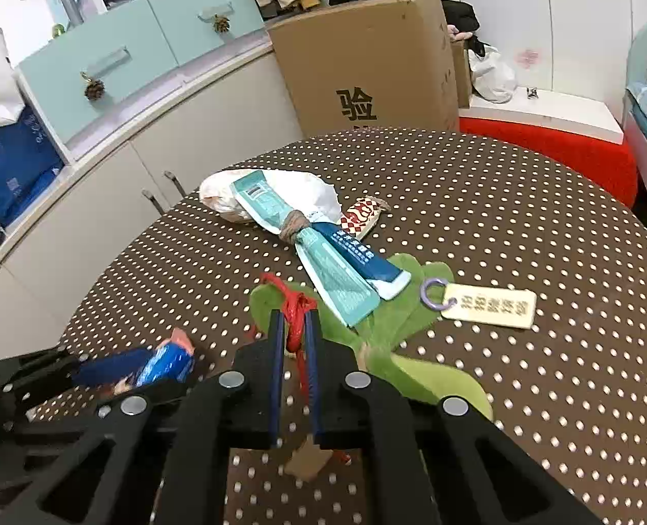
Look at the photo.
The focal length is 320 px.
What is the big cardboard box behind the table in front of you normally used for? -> Packing, storing or shipping things
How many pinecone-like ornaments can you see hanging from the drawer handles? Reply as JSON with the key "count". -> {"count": 2}
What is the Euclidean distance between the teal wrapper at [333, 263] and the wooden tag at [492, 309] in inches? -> Estimated: 4.0 in.
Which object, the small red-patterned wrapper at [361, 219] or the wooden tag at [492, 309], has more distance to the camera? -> It would be the small red-patterned wrapper.
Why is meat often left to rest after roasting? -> So it keeps more of its juices
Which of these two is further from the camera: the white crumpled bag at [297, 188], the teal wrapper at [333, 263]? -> The white crumpled bag is more distant.
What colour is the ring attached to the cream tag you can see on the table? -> The ring is purple.
